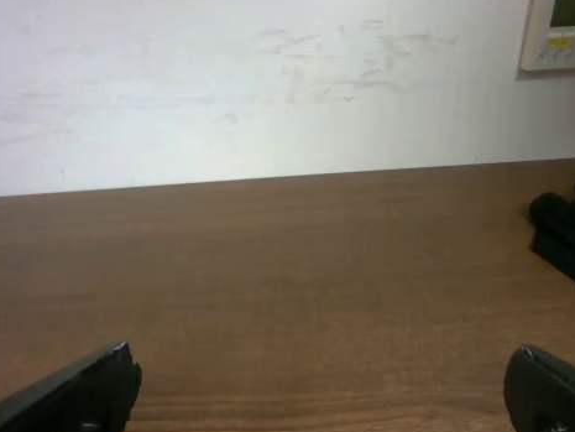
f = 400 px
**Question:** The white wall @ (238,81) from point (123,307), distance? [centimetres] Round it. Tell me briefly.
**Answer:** Straight line: 34 centimetres.

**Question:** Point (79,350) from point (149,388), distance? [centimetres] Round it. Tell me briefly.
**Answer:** Straight line: 8 centimetres.

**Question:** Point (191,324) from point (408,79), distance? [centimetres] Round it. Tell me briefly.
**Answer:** Straight line: 44 centimetres.

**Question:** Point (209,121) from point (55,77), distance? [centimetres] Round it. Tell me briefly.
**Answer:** Straight line: 21 centimetres.

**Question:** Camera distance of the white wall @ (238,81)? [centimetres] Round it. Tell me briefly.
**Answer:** 57 centimetres, roughly.

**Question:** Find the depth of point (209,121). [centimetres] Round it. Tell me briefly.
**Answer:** Approximately 60 centimetres.

